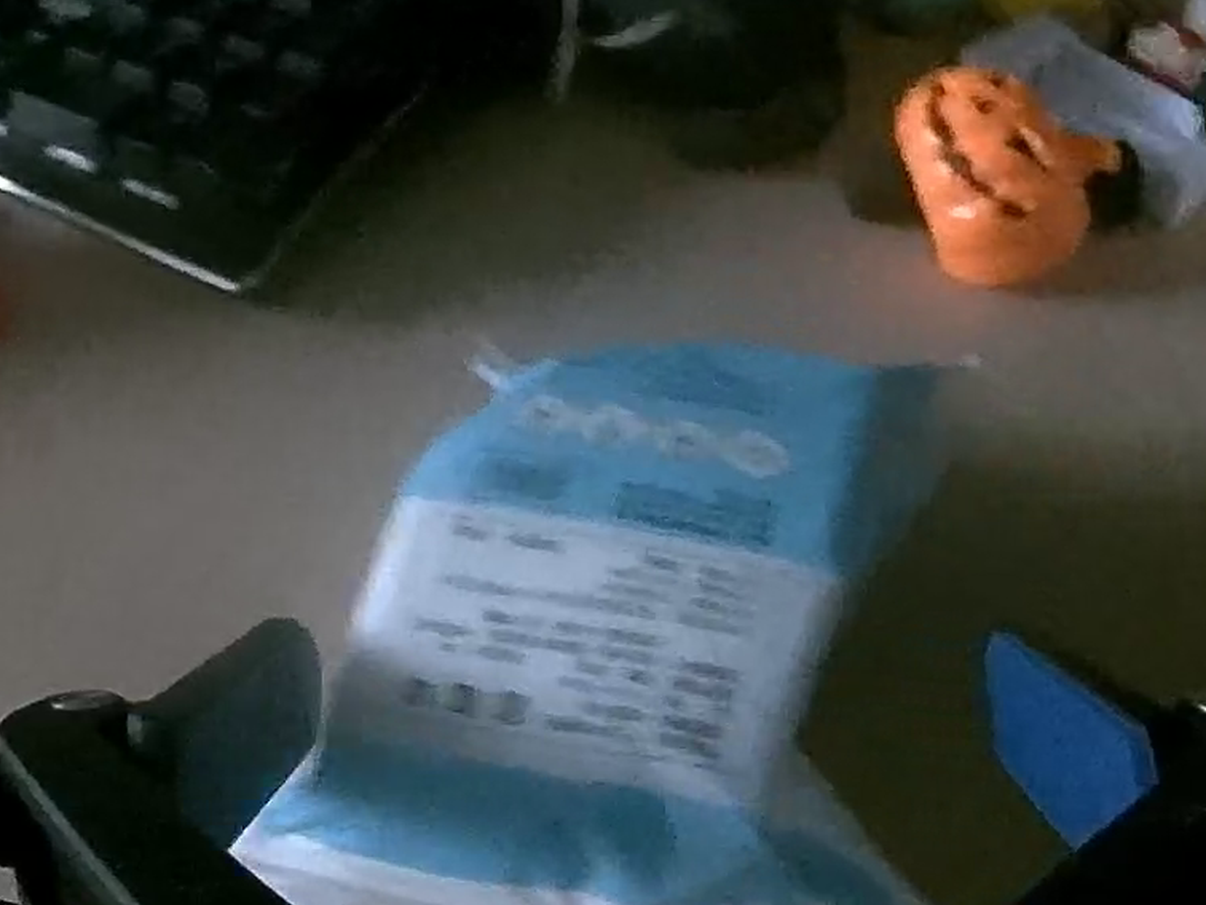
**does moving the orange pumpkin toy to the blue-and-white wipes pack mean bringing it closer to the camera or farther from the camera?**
Closer

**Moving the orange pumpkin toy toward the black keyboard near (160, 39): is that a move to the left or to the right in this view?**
Left

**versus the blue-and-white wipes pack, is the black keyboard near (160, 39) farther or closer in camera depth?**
Farther

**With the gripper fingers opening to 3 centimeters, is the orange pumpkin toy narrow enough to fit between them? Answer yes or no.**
No

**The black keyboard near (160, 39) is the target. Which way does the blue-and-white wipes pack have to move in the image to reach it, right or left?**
Left

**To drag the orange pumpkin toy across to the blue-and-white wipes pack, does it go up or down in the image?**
Down

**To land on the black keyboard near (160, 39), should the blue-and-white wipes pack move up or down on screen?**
Up

